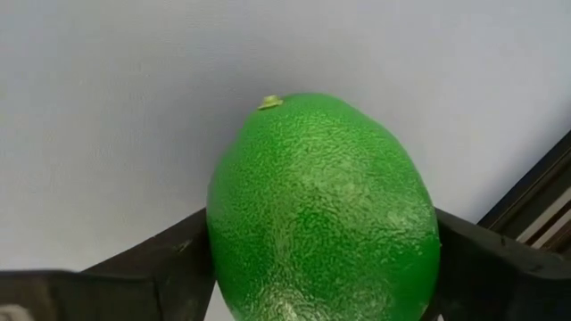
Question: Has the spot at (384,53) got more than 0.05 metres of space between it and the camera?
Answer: Yes

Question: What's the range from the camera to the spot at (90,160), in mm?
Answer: ~93 millimetres

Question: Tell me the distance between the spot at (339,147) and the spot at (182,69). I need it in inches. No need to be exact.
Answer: ~2 inches

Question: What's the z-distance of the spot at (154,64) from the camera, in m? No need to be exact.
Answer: ~0.09 metres

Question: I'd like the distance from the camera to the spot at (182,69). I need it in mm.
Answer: ~91 millimetres

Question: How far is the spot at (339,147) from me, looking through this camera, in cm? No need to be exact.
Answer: ~7 centimetres

